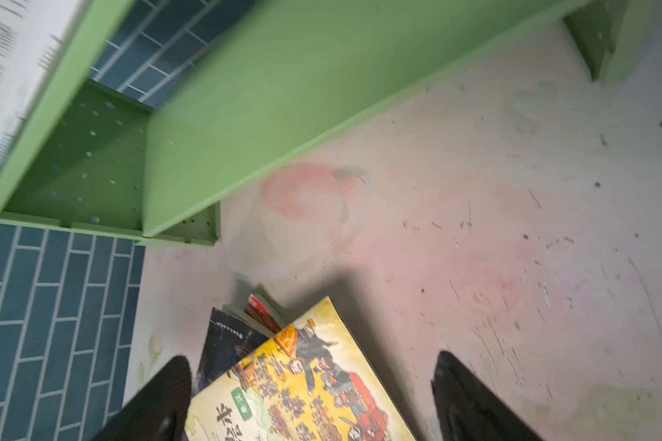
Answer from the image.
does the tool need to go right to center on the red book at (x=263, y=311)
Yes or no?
no
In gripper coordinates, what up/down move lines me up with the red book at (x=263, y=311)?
down 205 mm
